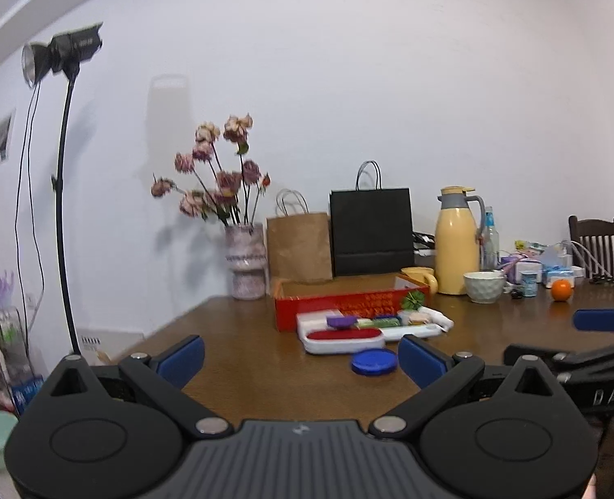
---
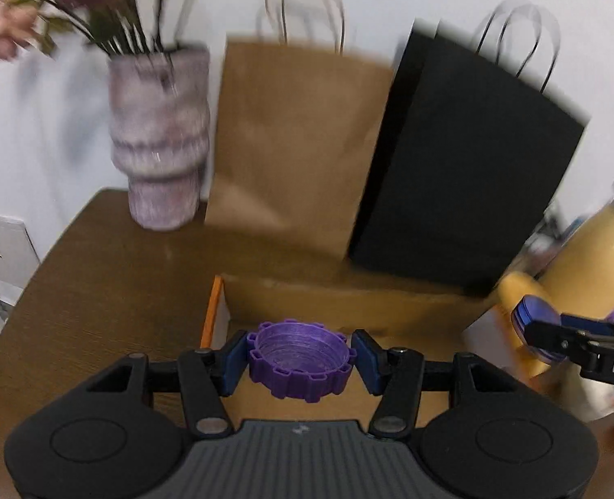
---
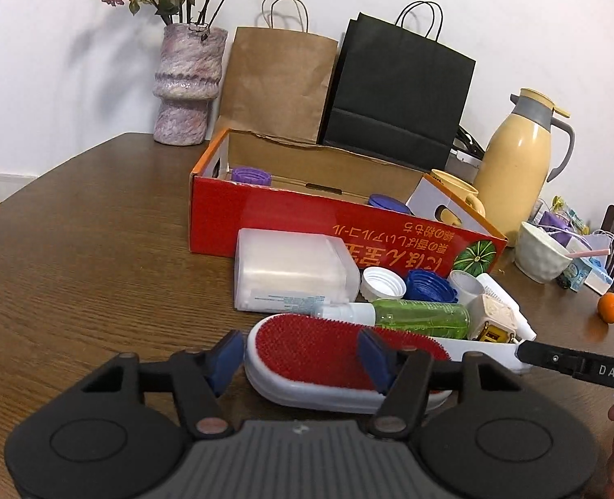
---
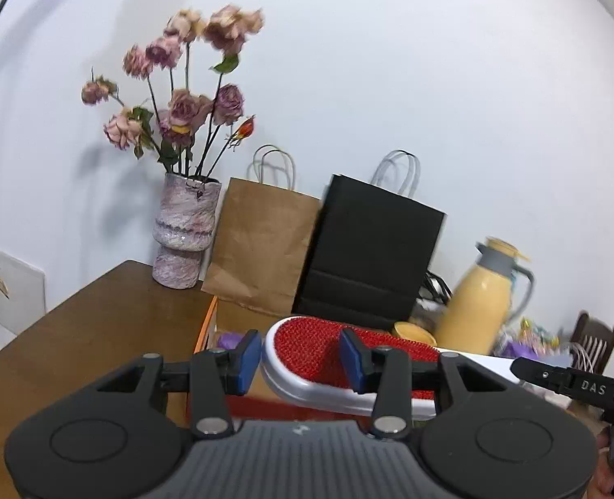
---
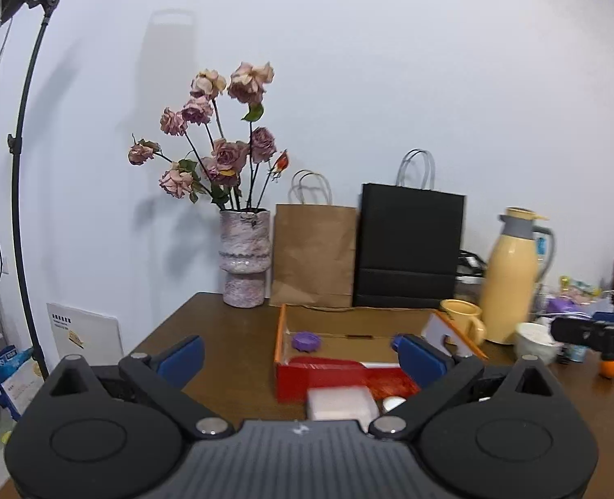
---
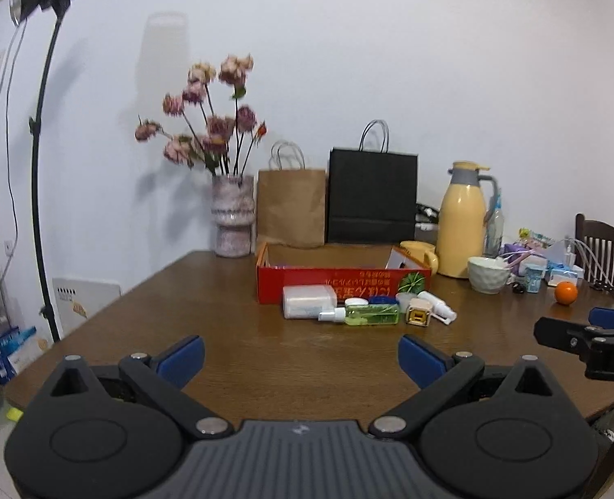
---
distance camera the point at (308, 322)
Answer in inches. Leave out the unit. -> 18.6
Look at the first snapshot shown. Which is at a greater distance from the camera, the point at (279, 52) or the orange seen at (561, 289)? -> point at (279, 52)
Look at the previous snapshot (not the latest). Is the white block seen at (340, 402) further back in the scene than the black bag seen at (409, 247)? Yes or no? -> no
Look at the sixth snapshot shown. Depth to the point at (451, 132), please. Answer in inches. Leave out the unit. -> 35.2
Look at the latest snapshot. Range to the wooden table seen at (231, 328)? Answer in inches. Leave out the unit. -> 17.1
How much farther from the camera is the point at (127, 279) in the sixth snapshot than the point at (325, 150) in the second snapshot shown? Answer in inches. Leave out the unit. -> 25.9
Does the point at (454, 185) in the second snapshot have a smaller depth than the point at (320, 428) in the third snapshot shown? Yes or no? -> no
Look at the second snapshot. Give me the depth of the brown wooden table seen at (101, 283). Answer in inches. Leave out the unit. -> 12.0
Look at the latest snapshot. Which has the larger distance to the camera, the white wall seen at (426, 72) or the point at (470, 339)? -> white wall seen at (426, 72)
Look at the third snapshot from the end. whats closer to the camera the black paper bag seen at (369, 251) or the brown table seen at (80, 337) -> brown table
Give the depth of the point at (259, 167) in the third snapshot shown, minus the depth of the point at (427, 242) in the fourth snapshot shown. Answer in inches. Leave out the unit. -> -6.9
